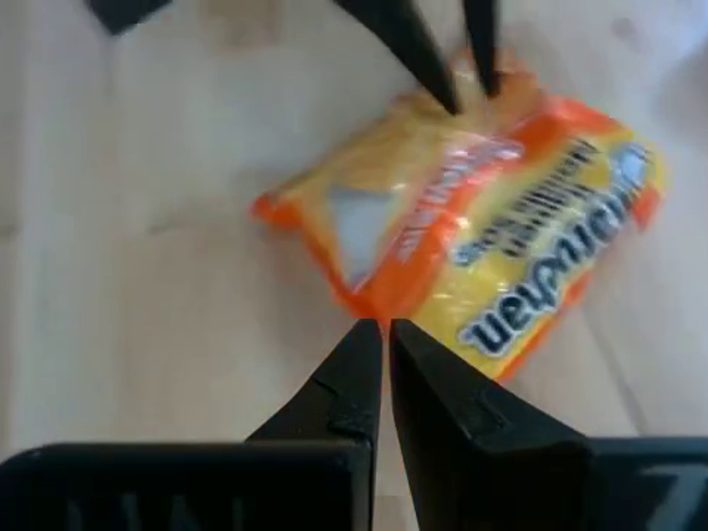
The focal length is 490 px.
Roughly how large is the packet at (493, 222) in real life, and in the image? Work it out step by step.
Actual span ≈ 9.7 cm
Edge pixels: (383, 118), (576, 300)
Span in the image = √((576 − 383)² + (300 − 118)²) = 265 px
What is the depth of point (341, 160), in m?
0.188
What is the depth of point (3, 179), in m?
0.216
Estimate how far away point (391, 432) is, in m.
0.169
